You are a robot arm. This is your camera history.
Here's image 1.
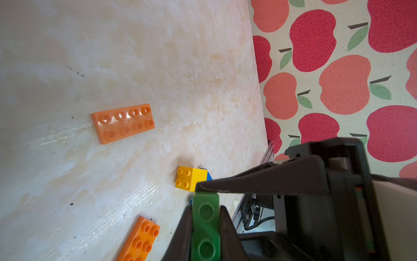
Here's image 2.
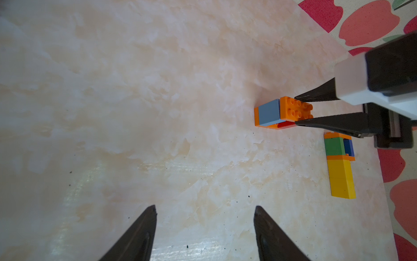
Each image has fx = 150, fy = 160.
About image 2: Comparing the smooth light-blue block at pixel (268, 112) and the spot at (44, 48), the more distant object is the smooth light-blue block at pixel (268, 112).
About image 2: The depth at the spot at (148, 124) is 6.9 inches.
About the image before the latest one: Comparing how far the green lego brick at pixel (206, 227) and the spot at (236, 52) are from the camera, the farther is the spot at (236, 52).
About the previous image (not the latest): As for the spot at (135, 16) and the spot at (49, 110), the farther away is the spot at (135, 16).
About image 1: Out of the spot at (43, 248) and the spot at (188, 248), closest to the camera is the spot at (188, 248).
